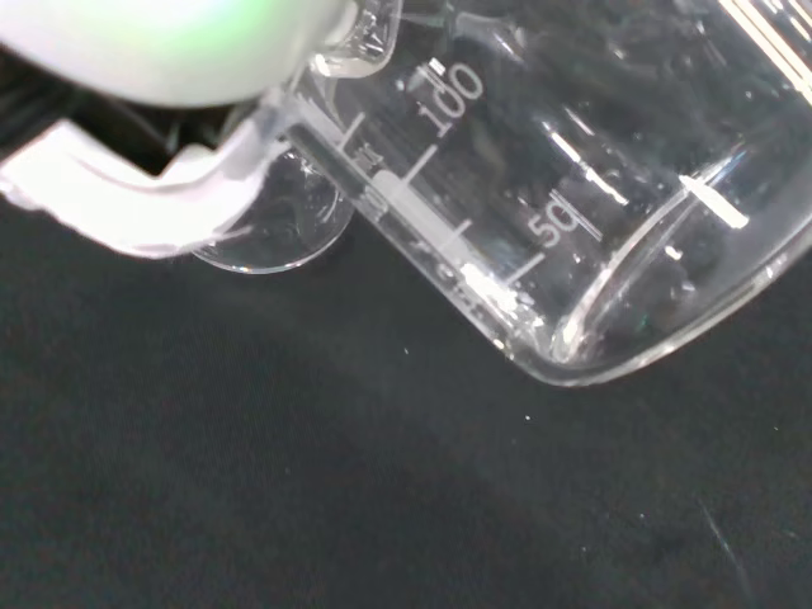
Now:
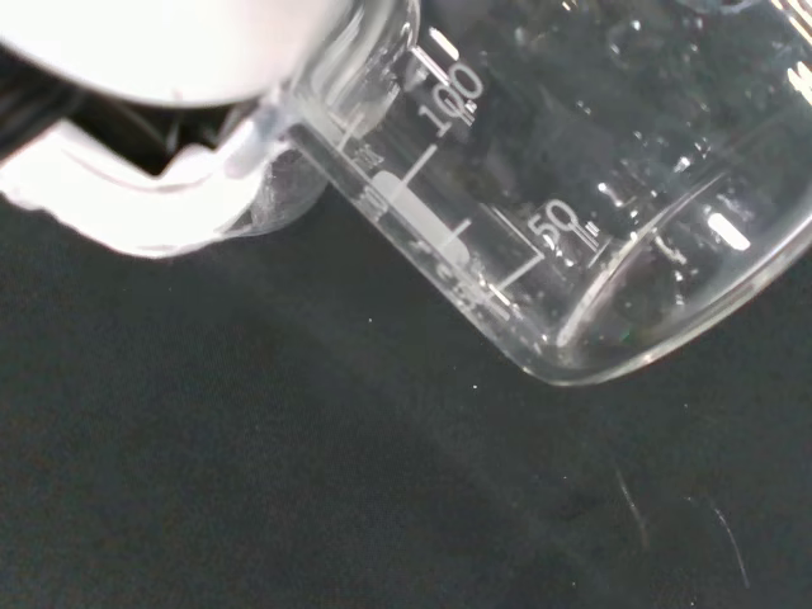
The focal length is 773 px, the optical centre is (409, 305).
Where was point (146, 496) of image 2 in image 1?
[167, 551]
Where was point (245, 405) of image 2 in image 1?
[273, 447]
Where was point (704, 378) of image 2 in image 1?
[793, 396]
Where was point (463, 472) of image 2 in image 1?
[521, 513]
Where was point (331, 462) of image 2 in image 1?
[370, 506]
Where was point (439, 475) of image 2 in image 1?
[493, 517]
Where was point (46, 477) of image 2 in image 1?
[61, 533]
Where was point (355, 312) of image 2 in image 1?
[388, 343]
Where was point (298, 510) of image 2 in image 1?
[335, 562]
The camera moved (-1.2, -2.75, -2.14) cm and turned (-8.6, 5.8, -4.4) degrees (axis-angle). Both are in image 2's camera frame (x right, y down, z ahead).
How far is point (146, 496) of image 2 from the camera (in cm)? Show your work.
In image 1: (167, 551)
Lens distortion: small
With the camera's turn undone = (167, 551) rotated by (8.6, -5.8, 4.4) degrees = (74, 413)
Shift in y = 413 - 496 = -83 px
Pixels from centre = 413 - 305 = 108 px
Depth = (focal length × move down - pixels from centre × move ahead) / shift = (773 × (-2.75) - 108 × (-2.14)) / (-83) = (-2125.75 - (-231.12)) / (-83) = -1894.63 / (-83) = 22.8 cm
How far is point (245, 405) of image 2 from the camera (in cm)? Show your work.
In image 1: (273, 447)
Lens distortion: small
With the camera's turn undone = (273, 447) rotated by (8.6, -5.8, 4.4) degrees = (187, 317)
Shift in y = 317 - 405 = -88 px
Pixels from centre = 317 - 305 = 12 px
Depth = (focal length × move down - pixels from centre × move ahead) / shift = (773 × (-2.75) - 12 × (-2.14)) / (-88) = (-2125.75 - (-25.68)) / (-88) = -2100.07 / (-88) = 23.9 cm
